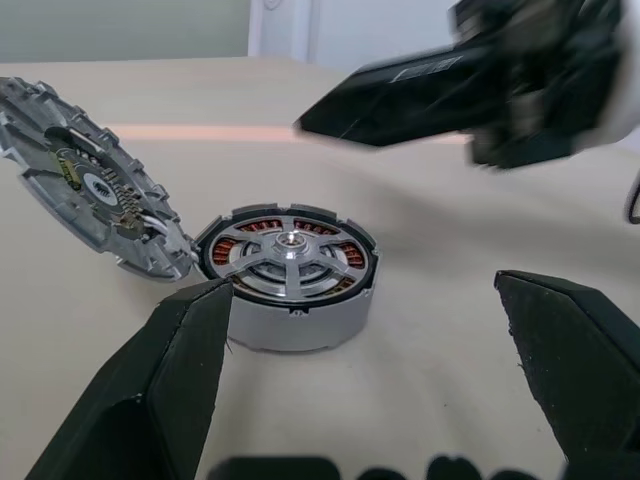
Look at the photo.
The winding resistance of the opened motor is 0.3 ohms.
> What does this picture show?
It shows an opened round motor on a pale table, with black robot grippers around it.
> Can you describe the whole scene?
An opened round motor sits on a pale tabletop, with its grey cover tilted up to the left and copper windings showing inside. Two dark gripper fingers reach in from the lower corners, and another black gripper on a robot arm comes in from the upper right. A plain, light-coloured wall is in the background.
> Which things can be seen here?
An opened motor with copper windings, its grey cover with a circuit board, two dark gripper fingers, another black gripper and a pale table are in view.
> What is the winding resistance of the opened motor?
The motor's winding resistance is 0.3 ohms.
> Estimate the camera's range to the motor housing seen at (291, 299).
Approximately 15 centimetres
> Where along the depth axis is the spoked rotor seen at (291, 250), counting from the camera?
Approximately 17 centimetres
